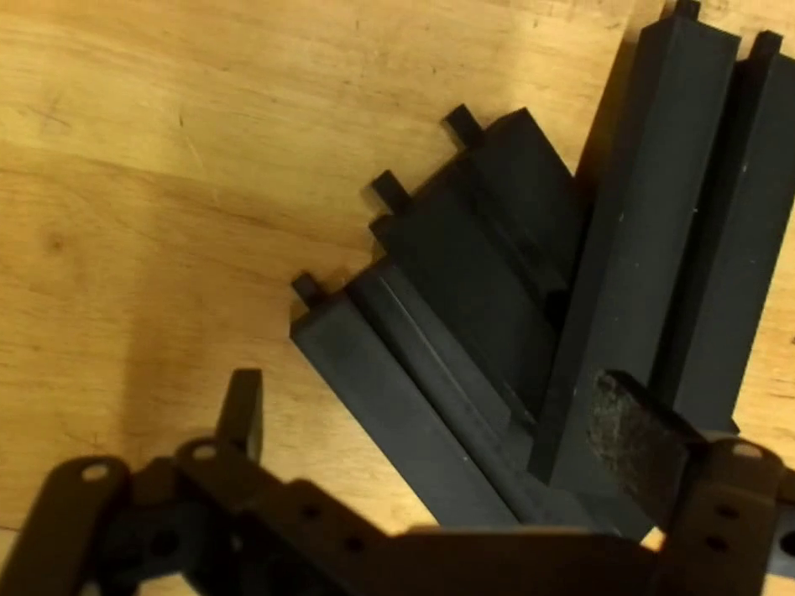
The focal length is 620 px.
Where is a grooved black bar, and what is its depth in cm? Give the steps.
Location: (684, 53)
Endpoints: (586, 239), (679, 264)
Size in pixels = √((679 - 586)² + (264 - 239)²) = 96 px
True size ≈ 3.0 cm
Distance = focal length × true size / size in pixels = 620 × 3.0 / 96 = 19.4 cm
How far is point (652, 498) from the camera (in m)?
0.132
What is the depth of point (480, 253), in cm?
21.5
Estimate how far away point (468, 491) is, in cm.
23.6
